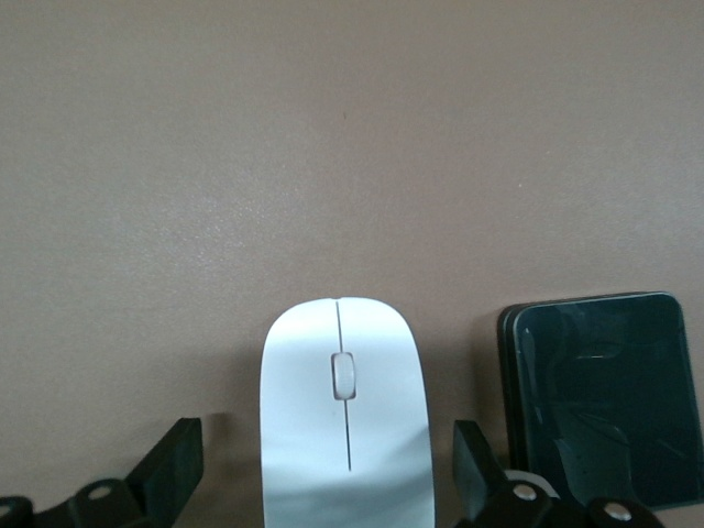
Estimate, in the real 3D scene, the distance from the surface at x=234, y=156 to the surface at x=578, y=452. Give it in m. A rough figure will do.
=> 0.18 meters
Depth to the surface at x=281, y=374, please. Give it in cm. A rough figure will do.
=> 15 centimeters
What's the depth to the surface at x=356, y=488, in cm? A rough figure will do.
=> 14 centimeters
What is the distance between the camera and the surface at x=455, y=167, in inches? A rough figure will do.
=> 7 inches
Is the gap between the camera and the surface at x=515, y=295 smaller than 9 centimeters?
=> no
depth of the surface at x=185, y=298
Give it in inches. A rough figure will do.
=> 6 inches
